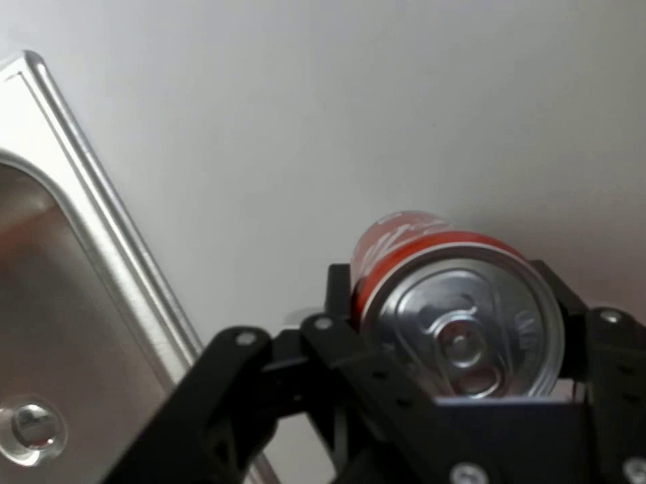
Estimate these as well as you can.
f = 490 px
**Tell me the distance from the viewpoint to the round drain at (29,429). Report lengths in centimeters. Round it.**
Close to 31 cm.

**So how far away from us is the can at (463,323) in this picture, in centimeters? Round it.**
Depth: 14 cm.

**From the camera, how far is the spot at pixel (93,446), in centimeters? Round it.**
Approximately 31 cm.

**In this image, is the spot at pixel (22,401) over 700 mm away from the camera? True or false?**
False

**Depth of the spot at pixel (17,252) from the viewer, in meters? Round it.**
That's 0.29 m.

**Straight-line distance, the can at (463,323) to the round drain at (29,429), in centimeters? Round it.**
Just about 29 cm.

